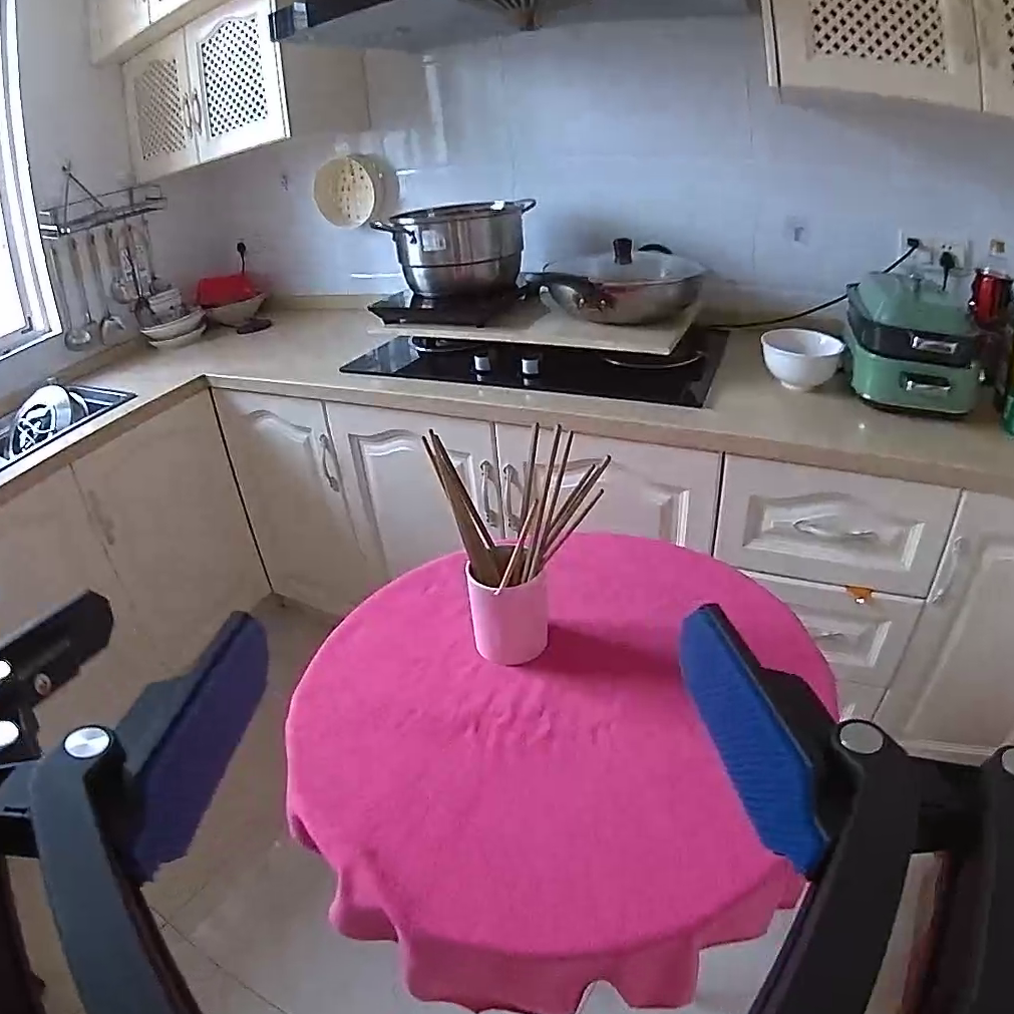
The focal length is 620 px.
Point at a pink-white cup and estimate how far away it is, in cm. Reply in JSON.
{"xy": [507, 621], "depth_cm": 60.2}
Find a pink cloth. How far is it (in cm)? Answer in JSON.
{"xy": [546, 829], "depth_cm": 44.5}
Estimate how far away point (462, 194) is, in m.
1.516
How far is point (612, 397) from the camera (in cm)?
102.2
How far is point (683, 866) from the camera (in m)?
0.391
